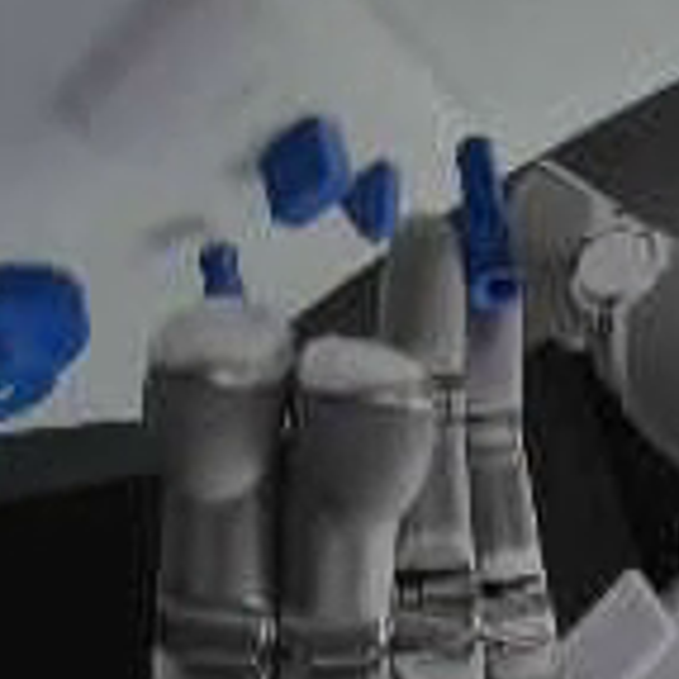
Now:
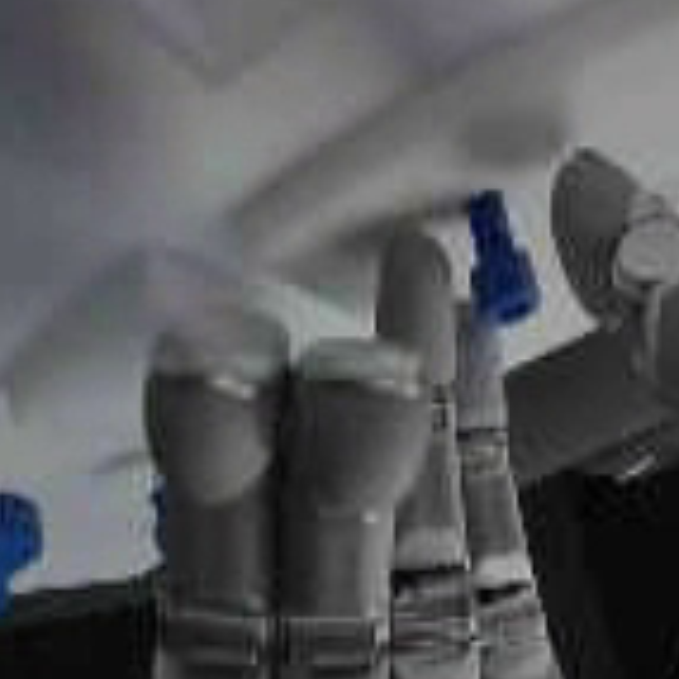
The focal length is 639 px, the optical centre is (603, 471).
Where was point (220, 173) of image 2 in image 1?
out of view
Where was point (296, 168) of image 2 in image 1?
out of view
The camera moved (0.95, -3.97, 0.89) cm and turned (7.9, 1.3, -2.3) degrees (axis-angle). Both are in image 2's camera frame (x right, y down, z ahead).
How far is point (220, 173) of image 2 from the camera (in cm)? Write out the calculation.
Match in image 1: out of view, so can't triangulate
Depth ≈ 8.8 cm
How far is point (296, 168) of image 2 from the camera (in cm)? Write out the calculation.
Match in image 1: out of view, so can't triangulate
Depth ≈ 9.6 cm
